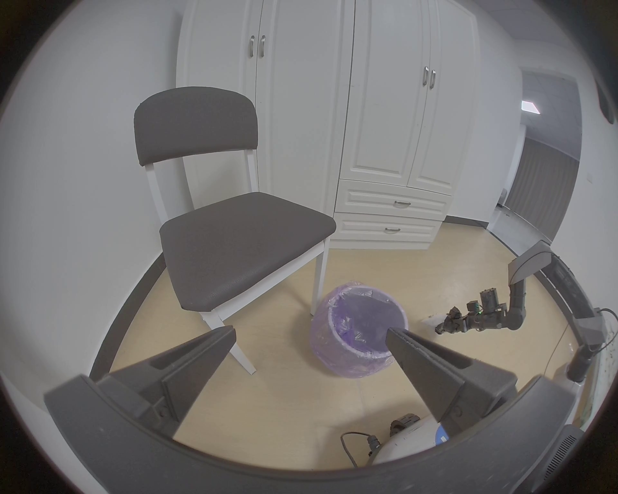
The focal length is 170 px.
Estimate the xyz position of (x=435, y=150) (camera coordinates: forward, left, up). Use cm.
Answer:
(69.2, -69.1, 53.5)

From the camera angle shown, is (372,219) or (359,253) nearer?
(372,219)

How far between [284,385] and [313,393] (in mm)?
97

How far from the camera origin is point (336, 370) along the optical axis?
399mm

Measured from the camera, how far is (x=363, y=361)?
33.5 centimetres

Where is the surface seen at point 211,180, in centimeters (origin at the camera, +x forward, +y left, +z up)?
(73.8, 49.3, 34.1)

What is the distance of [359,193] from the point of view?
84.0 cm

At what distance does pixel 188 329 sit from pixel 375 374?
75.0 centimetres

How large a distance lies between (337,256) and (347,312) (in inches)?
21.59

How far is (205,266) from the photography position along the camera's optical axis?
0.263 m

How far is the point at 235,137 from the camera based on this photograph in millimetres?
451

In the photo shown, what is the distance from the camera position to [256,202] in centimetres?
49.9

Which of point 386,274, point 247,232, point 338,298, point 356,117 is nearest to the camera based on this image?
point 247,232

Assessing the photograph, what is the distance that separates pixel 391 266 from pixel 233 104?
1.094 m

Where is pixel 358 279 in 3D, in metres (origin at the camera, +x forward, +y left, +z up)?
(0.869, -0.268, -0.169)

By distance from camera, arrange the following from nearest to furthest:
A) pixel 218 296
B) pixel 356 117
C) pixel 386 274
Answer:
pixel 218 296 < pixel 356 117 < pixel 386 274

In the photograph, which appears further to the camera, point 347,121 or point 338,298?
point 347,121

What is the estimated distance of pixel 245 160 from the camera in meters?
0.559

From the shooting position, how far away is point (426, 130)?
2.079 feet

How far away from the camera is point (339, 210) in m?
0.900

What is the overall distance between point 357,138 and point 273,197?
19.84 inches

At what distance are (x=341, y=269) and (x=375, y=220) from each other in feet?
1.168

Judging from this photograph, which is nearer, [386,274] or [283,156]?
[283,156]
